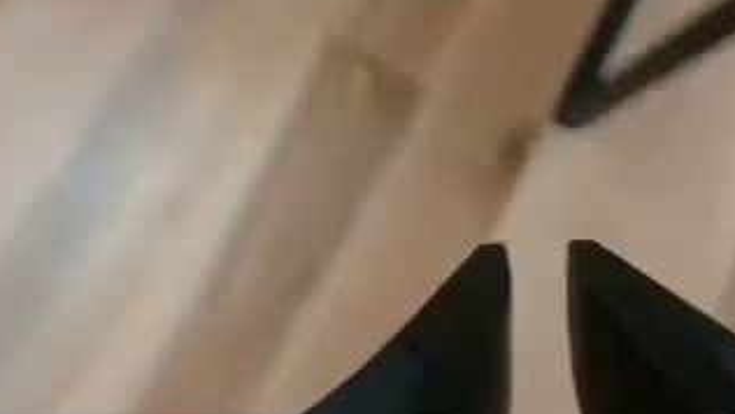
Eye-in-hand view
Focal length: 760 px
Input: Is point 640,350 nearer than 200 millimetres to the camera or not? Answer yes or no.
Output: yes
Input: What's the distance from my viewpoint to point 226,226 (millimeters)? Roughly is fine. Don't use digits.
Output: two hundred fifty-one millimetres
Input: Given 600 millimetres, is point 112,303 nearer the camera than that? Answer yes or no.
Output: yes
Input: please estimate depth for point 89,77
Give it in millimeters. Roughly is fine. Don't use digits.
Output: two hundred fifty millimetres
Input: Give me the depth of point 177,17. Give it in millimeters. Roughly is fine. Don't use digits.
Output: two hundred fifty-nine millimetres
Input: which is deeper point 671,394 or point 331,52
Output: point 331,52
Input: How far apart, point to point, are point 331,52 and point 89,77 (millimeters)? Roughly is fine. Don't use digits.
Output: seventy-eight millimetres
